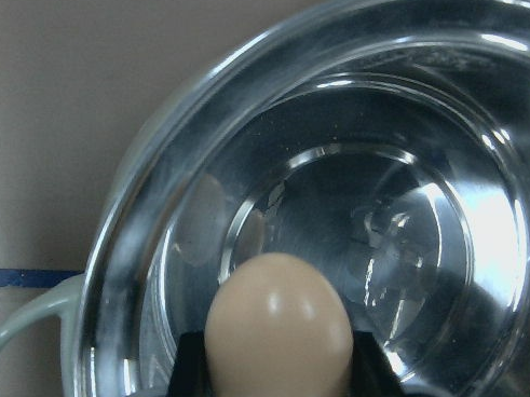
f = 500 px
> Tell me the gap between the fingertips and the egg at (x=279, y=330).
Measured at the fingertips, my distance to the egg at (x=279, y=330) is 1.4 in.
